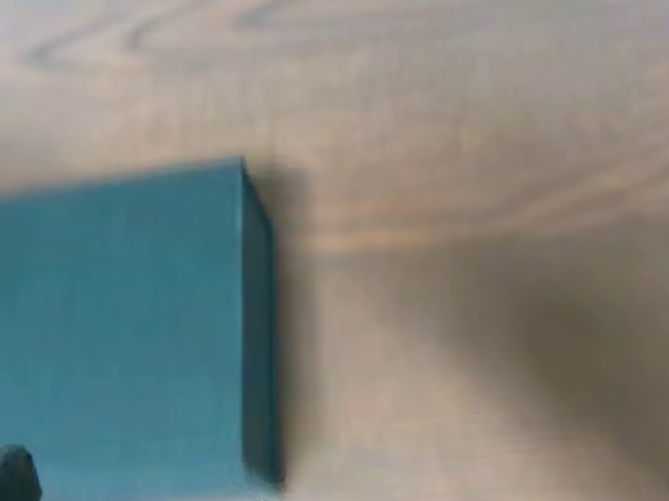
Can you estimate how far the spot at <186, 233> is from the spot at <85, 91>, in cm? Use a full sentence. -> The vector from the spot at <85, 91> to the spot at <186, 233> has a length of 26.1 cm.
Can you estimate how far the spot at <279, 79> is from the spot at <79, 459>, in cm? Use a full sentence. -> The vector from the spot at <79, 459> to the spot at <279, 79> has a length of 32.9 cm.
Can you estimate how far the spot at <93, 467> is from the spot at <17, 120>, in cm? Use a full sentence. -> The vector from the spot at <17, 120> to the spot at <93, 467> has a length of 35.8 cm.
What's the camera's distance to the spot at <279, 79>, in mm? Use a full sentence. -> The estimated depth of the spot at <279, 79> from the camera is 530 mm.
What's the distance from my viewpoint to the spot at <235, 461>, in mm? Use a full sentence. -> The z-distance from the camera to the spot at <235, 461> is 307 mm.
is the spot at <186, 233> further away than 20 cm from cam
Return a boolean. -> True
